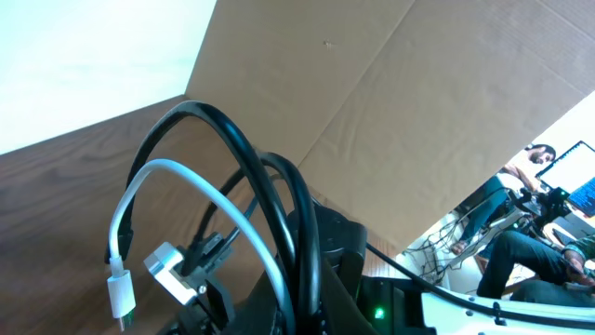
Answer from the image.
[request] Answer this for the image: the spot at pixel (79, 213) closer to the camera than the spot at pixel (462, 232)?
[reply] Yes.
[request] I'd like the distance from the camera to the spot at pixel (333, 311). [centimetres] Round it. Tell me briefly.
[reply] I'd estimate 6 cm.
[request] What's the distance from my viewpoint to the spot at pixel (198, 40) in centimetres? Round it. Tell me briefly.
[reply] That's 80 cm.
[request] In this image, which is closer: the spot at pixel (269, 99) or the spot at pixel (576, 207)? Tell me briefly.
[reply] The spot at pixel (269, 99) is closer to the camera.
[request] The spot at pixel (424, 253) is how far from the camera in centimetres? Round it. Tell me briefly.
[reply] About 261 cm.
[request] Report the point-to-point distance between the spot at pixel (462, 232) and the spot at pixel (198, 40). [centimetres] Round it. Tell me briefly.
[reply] They're about 319 cm apart.
